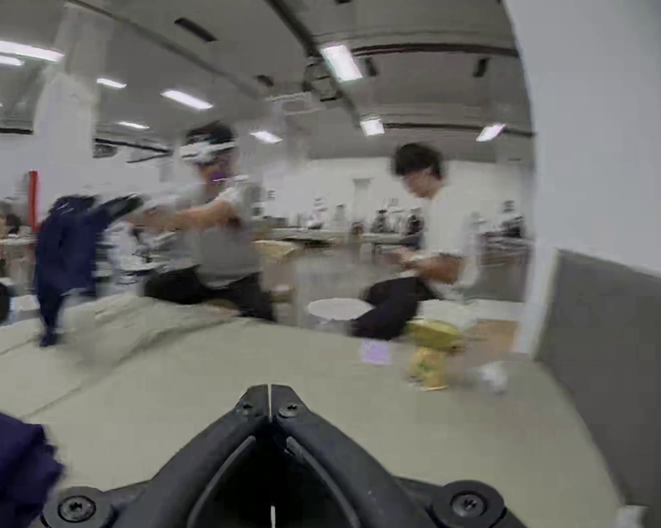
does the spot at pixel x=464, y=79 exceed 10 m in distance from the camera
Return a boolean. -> false
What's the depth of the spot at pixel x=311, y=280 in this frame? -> It's about 4.3 m away.
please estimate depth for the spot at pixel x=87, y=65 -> 2.6 m or so.
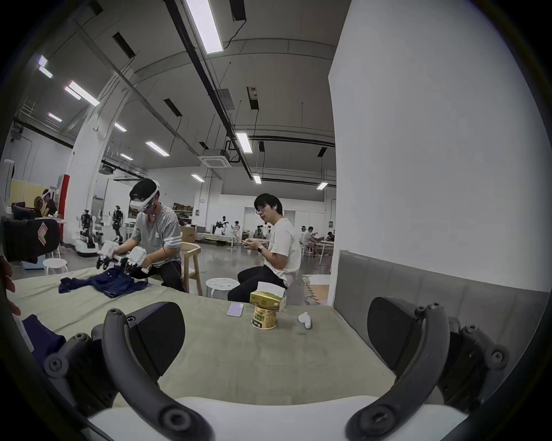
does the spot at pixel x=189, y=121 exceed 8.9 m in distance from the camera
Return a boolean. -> false
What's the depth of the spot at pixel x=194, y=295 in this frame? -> It's about 0.9 m away.
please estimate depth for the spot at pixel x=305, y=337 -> 0.6 m or so.
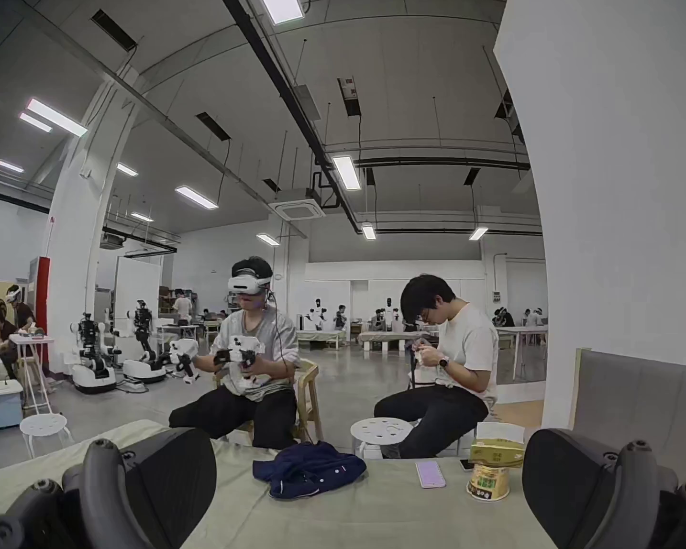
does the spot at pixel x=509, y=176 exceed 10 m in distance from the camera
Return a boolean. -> false
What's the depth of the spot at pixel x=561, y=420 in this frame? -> It's about 0.9 m away.
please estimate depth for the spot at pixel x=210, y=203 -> 5.8 m or so.
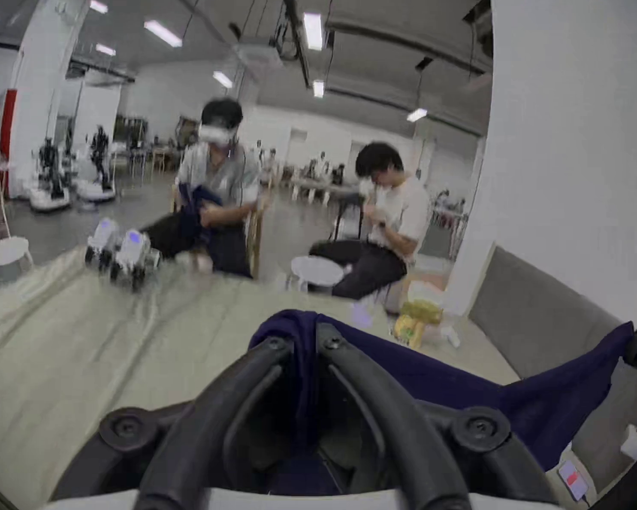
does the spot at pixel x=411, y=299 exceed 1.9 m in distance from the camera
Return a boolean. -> false
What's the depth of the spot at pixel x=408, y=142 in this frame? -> It's about 8.0 m away.
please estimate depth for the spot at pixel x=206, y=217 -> 1.1 m or so.
